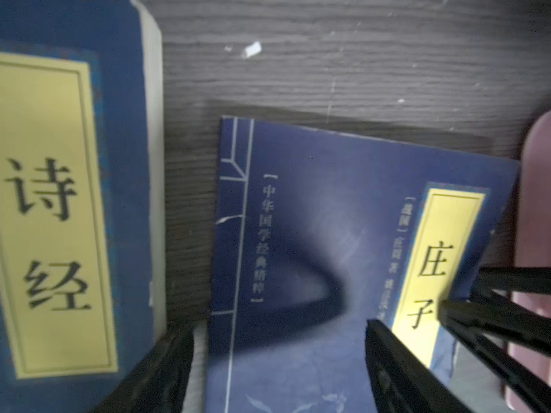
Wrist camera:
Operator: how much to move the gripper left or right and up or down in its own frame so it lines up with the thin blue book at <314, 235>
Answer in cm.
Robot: right by 1.6 centimeters, then up by 3.3 centimeters
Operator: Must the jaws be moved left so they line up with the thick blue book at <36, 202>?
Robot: yes
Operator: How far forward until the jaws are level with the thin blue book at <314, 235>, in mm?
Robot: 17 millimeters
